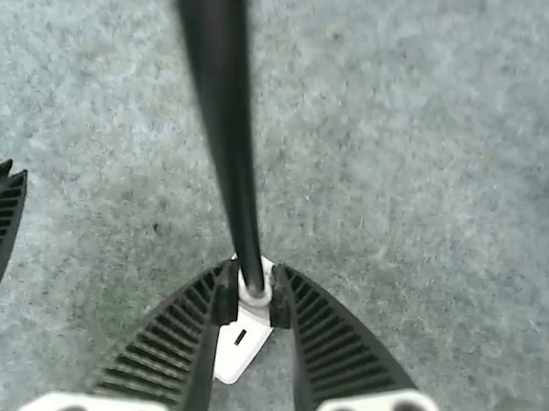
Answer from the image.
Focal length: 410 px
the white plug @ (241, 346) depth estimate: 15.8 cm
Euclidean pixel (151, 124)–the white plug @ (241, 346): 11.2 cm
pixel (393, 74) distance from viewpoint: 19.3 cm
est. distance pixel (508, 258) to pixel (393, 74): 9.7 cm
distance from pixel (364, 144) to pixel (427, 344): 9.1 cm
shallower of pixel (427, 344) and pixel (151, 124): pixel (427, 344)
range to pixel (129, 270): 18.9 cm
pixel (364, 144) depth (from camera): 18.8 cm
